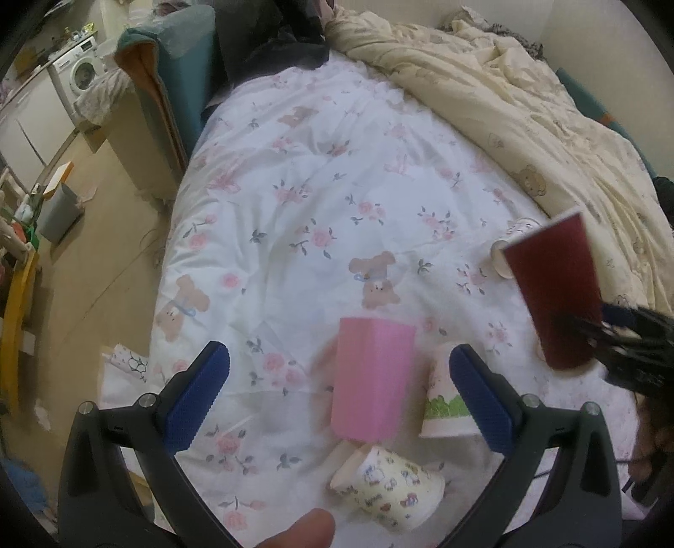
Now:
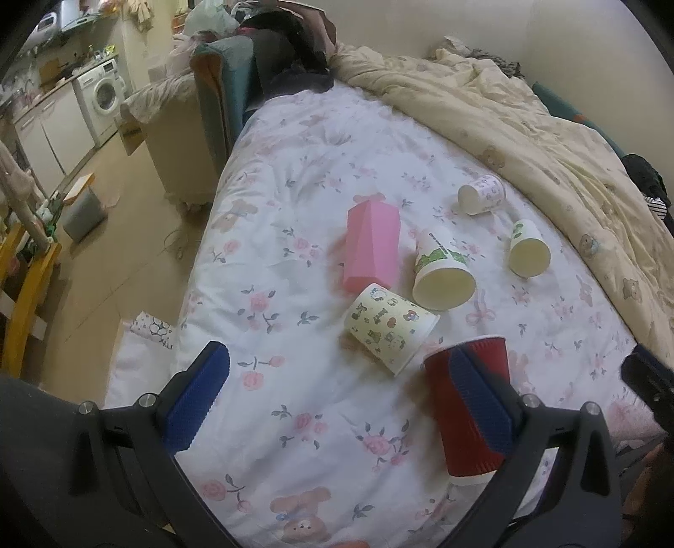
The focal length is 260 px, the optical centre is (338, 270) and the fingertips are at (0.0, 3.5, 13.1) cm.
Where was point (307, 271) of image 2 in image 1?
[283, 402]
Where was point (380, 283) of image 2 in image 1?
[378, 443]
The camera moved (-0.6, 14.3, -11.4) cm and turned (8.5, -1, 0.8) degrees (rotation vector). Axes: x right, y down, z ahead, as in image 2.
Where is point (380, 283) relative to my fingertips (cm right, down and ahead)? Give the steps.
Match in image 1: (378, 443)
Lens distortion: too large to triangulate
Estimated depth ≈ 26.0 cm
Right of the camera = (x - centre x) * depth / focal length = (380 - 338) * 26.0 / 260 = 4.2 cm
Down from the camera = (y - centre y) * depth / focal length = (283 - 270) * 26.0 / 260 = 1.3 cm
Offset = (right, down, depth) - fingertips = (4.2, 1.3, 26.0) - (0.0, 3.5, 13.1) = (4.2, -2.2, 12.9) cm
Between the fingers? no
